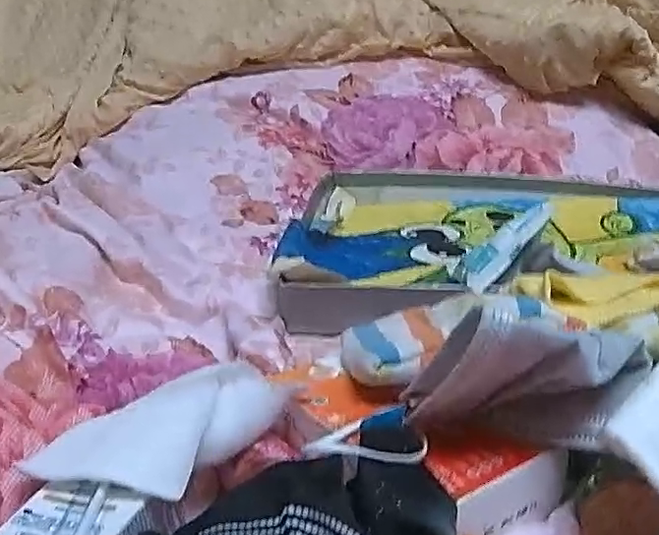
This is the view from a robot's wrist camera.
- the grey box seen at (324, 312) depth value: 473 millimeters
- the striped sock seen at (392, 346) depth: 315 millimeters
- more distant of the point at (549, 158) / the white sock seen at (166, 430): The point at (549, 158)
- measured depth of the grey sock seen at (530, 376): 268 millimeters
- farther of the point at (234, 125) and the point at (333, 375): The point at (234, 125)
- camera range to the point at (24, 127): 743 millimeters
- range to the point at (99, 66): 818 millimeters
